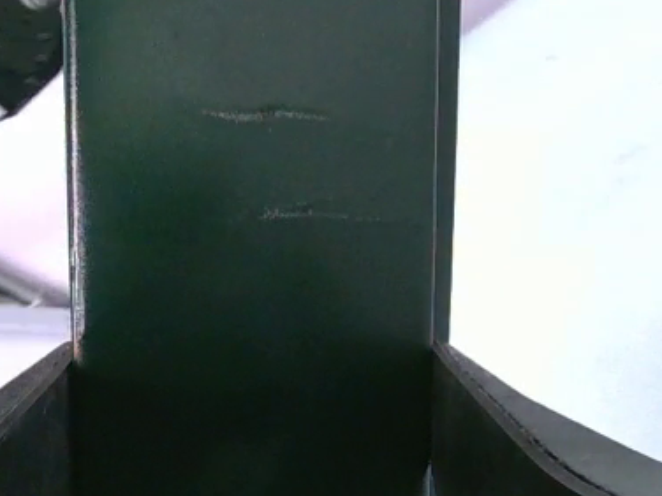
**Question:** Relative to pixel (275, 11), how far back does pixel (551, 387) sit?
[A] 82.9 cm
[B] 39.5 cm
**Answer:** [B]

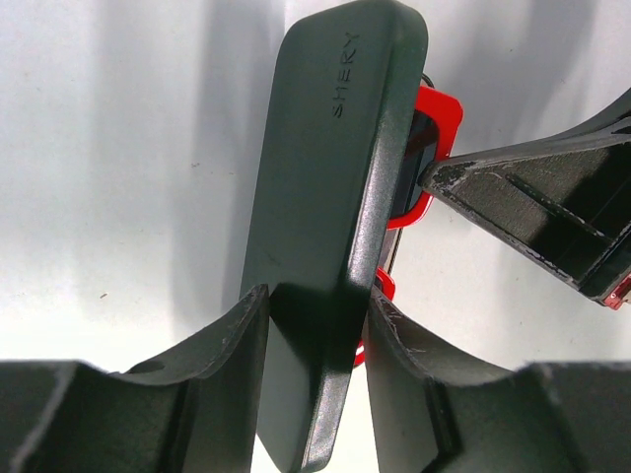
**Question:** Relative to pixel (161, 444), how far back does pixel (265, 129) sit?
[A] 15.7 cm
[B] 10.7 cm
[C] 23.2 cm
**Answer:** [B]

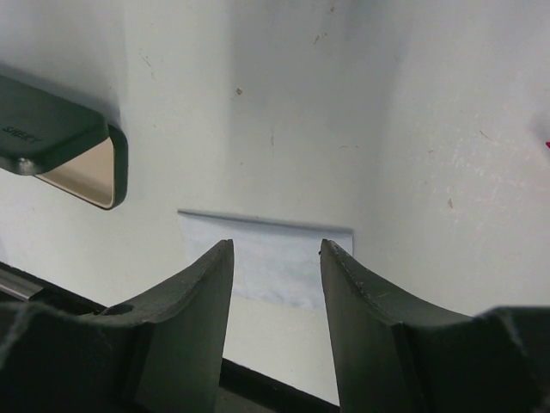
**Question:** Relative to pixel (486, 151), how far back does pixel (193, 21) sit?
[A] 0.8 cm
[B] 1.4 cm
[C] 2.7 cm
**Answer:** [C]

